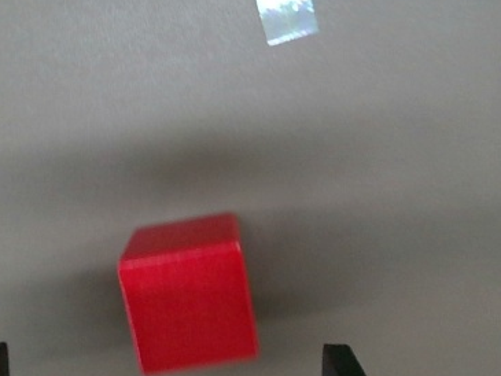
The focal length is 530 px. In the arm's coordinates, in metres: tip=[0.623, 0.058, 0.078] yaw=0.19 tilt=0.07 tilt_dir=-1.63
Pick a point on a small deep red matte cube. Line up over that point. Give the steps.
Small deep red matte cube: at (183, 269)
Where the gripper would land: (175, 299)
Gap right in the image ≈ 0.003 m
Gap up in the image ≈ 0.013 m
Image right, in the arm's axes = (cos(yaw), sin(yaw)) = (cos(0.19), sin(0.19)) = (0.982, 0.189)
Image up, in the arm's axes = (-sin(yaw), cos(yaw)) = (-0.189, 0.982)
Move = gap right · image right + gap up · image up = 0.003 · (0.982, 0.189) + 0.013 · (-0.189, 0.982) = (0.000, 0.013) m
New position = tip + move = (0.623, 0.058) + (0.000, 0.013) = (0.623, 0.071) m
Length of the move = √(0.000² + 0.013²) = 0.013 m
Lined up to begin with (within 0.02 m)? 0.013 < 0.02, so yes
